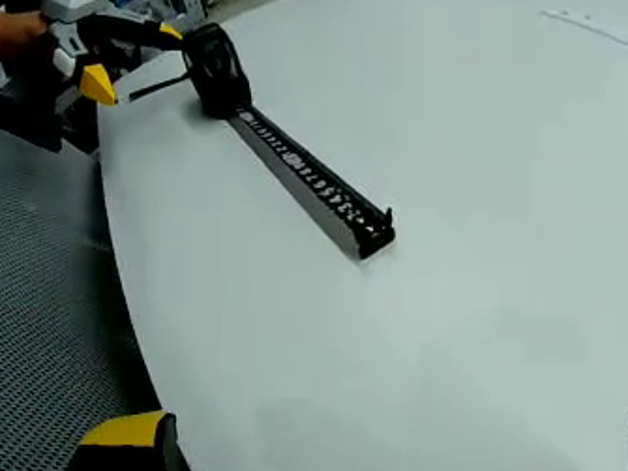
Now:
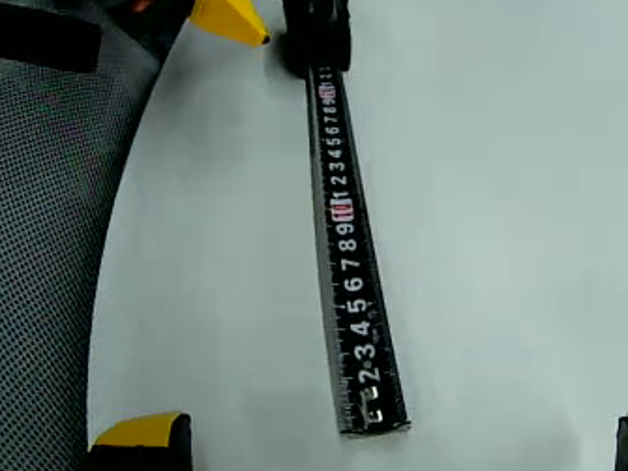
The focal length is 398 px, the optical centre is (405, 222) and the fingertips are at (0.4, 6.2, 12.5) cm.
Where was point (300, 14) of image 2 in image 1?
[203, 75]
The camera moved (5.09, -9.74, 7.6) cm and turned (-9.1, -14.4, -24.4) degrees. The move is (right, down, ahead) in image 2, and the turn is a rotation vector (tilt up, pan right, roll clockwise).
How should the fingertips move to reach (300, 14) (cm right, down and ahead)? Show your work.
Match in image 1: (203, 75)
Lens distortion: too large to triangulate
Depth by eye ≈ 25.0 cm
Right of the camera ≈ -7.5 cm
Down from the camera ≈ -14.9 cm
From the fingertips = (right, down, depth) − fingertips = (-7.5, -14.9, 25.0) − (0.4, 6.2, 12.5) = (-7.9, -21.1, 12.5) cm
Between the fingers? no
